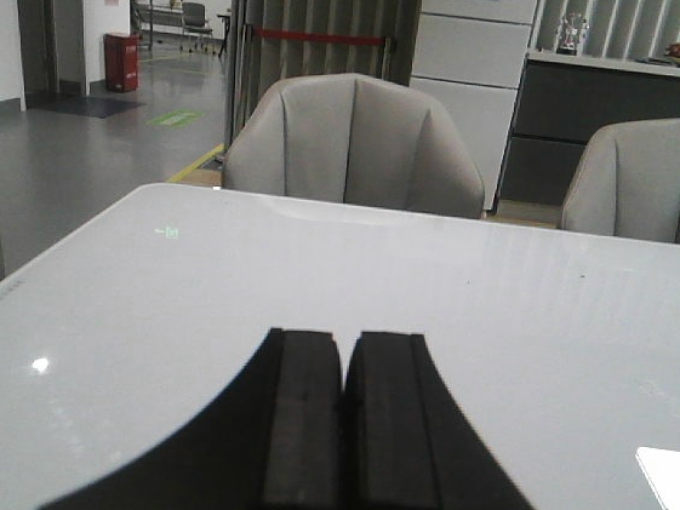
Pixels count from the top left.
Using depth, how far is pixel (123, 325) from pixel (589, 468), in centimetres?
Estimated: 39.1 cm.
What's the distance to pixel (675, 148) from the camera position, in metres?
Looks like 1.072 m.
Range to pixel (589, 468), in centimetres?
About 41.8 cm.
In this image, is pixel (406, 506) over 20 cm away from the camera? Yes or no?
no
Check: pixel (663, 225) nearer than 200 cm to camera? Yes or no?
yes
